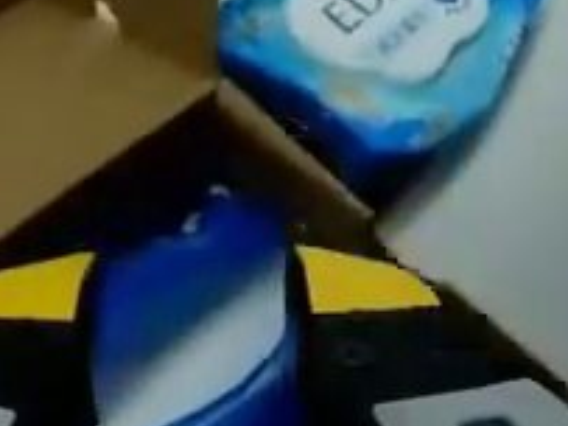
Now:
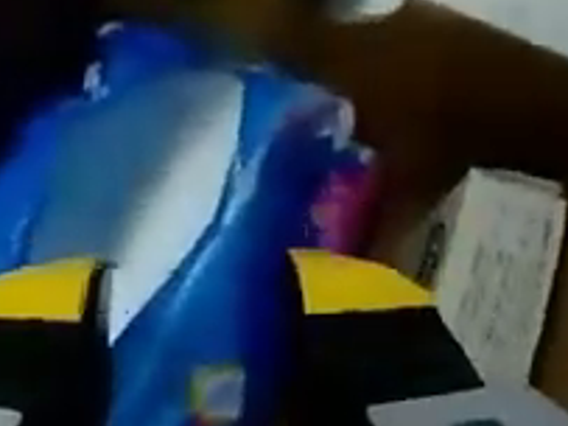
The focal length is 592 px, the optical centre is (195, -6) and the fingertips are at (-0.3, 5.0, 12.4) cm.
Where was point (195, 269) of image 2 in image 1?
[213, 412]
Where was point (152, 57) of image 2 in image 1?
[240, 228]
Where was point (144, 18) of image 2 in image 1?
[246, 194]
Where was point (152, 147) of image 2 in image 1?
[218, 309]
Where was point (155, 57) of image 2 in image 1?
[243, 229]
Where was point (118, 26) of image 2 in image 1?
[225, 192]
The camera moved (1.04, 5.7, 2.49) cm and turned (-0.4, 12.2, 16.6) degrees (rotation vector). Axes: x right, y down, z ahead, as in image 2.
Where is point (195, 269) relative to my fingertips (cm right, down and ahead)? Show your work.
In image 1: (213, 412)
Lens distortion: too large to triangulate
Depth by eye ≈ 11.0 cm
Right of the camera ≈ 0.0 cm
Down from the camera ≈ 5.5 cm
From the fingertips = (right, down, depth) - fingertips = (0.0, 5.5, 11.0) - (-0.3, 5.0, 12.4) = (0.3, 0.5, -1.4) cm
Between the fingers? yes
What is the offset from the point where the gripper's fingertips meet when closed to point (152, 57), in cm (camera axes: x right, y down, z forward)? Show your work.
In image 1: (240, 228)
Lens distortion: too large to triangulate
Depth by eye ≈ 15.4 cm
Right of the camera = (x - centre x) * depth / focal length = (152 - 195) * 15.4 / 592 = -1.1 cm
Down from the camera = (y - centre y) * depth / focal length = (57 - (-6)) * 15.4 / 592 = 1.6 cm
From the fingertips = (right, down, depth) - fingertips = (-1.1, 1.6, 15.4) - (-0.3, 5.0, 12.4) = (-0.8, -3.4, 3.0) cm
Between the fingers? no
